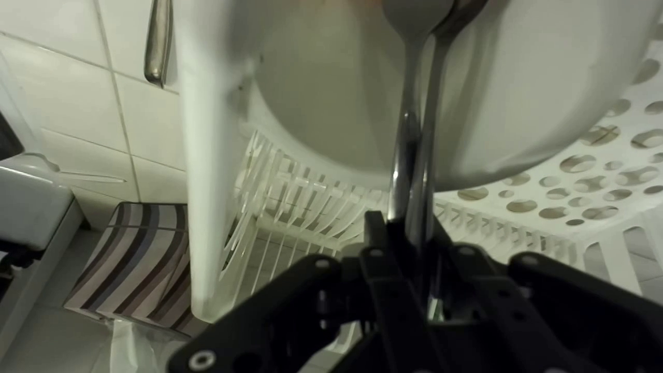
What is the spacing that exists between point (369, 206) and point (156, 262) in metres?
0.238

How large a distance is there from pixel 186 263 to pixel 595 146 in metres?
0.382

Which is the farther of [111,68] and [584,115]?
[111,68]

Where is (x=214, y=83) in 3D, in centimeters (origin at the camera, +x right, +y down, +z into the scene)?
(-3.7, -3.3, 11.6)

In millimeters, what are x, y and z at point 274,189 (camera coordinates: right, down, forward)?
(-57, 1, 365)

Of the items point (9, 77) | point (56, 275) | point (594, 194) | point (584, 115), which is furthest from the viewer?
point (56, 275)

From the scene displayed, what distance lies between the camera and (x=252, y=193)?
365 mm

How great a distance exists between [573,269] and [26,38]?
1.178ft

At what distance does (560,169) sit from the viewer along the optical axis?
27.5 cm

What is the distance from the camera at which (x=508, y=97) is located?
4.88 inches

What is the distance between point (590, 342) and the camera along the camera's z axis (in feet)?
0.334

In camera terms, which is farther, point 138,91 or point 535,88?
point 138,91

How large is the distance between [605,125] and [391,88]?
0.172 meters

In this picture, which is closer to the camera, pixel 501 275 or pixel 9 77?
pixel 501 275

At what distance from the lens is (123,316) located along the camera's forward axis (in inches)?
14.96

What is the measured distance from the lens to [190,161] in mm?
159

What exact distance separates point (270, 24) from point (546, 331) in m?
0.110

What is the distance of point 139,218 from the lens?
1.456 ft

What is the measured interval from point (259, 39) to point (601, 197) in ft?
0.966

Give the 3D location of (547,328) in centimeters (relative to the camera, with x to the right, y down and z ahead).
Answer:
(4.7, 3.1, 8.4)

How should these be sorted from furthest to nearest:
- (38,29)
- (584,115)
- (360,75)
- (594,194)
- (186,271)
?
1. (186,271)
2. (594,194)
3. (38,29)
4. (360,75)
5. (584,115)

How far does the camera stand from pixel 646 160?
0.252 meters

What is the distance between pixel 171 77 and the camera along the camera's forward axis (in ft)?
0.919
